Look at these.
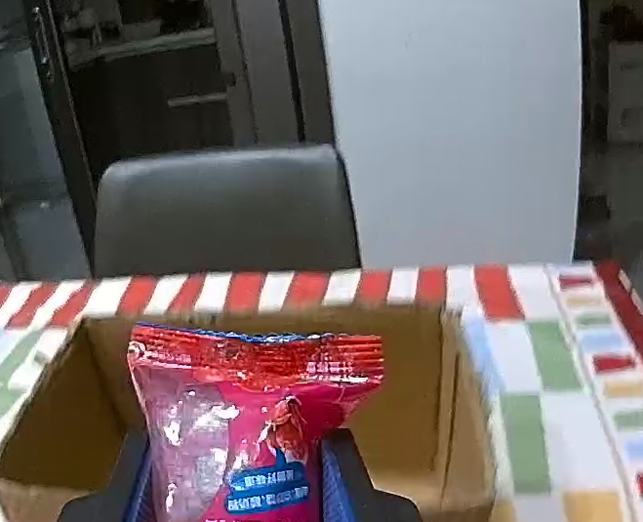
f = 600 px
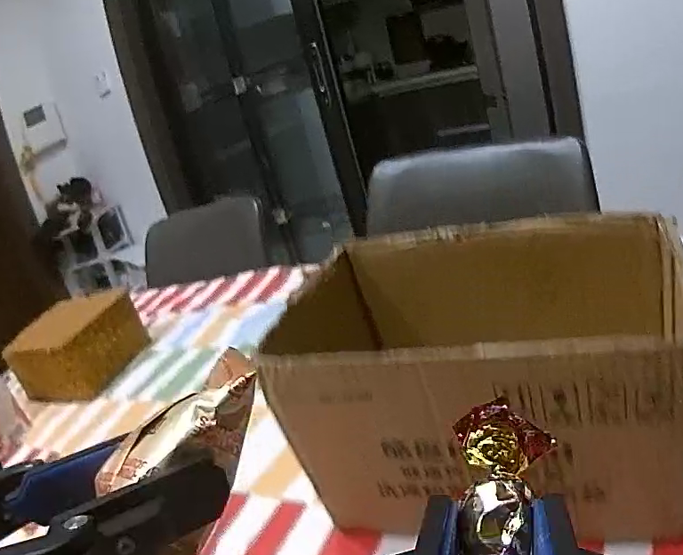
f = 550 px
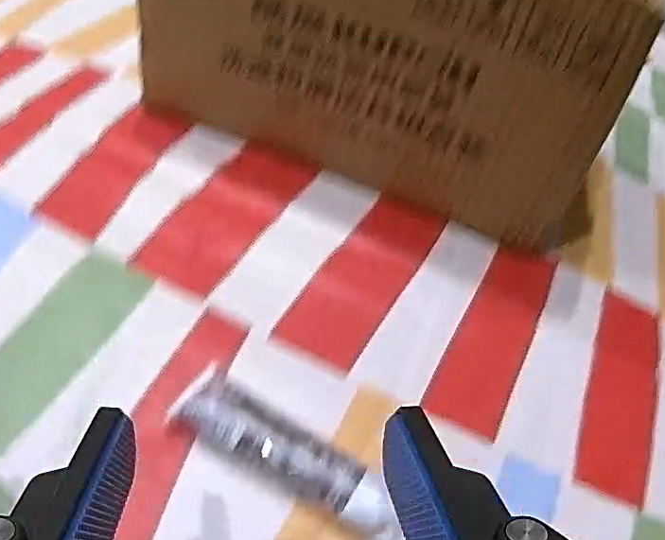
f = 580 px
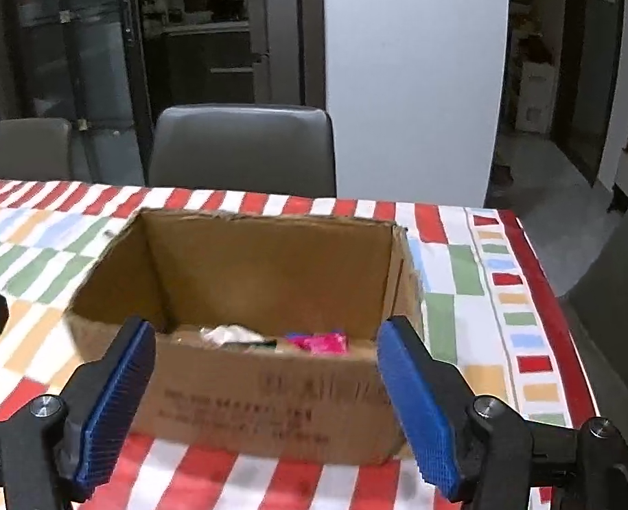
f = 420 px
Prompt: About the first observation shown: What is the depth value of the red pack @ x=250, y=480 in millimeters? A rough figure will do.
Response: 101

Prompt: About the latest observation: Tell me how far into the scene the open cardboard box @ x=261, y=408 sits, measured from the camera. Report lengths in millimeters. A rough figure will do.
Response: 267

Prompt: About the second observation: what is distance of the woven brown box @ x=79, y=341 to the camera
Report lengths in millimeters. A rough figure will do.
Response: 707

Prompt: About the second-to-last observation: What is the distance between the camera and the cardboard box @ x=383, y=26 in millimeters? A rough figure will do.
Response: 225

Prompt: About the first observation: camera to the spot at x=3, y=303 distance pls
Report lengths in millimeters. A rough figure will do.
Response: 707

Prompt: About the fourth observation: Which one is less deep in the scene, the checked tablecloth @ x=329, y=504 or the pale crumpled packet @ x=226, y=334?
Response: checked tablecloth

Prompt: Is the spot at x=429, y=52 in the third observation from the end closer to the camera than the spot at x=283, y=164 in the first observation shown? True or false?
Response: false

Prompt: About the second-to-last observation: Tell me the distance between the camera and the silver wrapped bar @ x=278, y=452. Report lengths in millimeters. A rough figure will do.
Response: 195

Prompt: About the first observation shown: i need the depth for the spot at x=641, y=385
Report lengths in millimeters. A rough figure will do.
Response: 465

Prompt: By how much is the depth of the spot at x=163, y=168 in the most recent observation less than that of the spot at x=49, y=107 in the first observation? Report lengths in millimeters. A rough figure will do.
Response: 712

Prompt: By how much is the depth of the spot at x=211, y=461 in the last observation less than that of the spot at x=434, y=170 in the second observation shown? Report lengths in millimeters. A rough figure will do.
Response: 531

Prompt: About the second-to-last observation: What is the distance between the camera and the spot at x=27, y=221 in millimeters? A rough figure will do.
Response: 253

